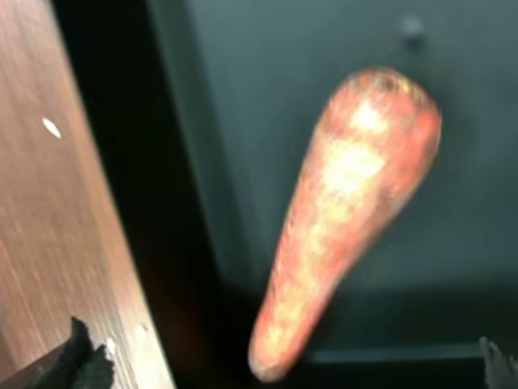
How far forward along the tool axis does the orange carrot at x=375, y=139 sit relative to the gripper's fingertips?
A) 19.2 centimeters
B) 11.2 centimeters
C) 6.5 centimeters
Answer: C
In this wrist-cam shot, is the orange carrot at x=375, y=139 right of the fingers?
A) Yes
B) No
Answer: A
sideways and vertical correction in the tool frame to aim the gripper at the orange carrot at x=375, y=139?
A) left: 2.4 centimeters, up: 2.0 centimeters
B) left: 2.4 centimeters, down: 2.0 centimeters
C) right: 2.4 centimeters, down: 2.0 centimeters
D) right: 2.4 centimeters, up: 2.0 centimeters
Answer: D
